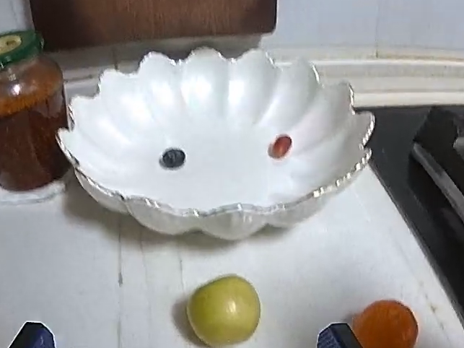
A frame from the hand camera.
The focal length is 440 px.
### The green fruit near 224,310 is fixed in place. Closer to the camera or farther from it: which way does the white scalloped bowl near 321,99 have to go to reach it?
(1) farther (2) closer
2

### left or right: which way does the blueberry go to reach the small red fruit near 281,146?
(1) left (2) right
2

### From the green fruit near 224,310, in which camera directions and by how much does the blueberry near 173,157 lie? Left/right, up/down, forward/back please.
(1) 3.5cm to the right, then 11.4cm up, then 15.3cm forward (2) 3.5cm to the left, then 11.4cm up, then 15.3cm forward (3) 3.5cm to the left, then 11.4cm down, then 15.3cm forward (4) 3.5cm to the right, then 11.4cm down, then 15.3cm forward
2

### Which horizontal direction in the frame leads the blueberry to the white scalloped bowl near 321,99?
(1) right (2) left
1

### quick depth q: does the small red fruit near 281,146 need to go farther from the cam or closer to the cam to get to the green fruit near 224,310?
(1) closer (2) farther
1

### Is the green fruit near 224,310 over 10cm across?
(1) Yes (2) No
2

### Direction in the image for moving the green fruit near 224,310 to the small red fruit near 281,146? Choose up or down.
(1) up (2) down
1

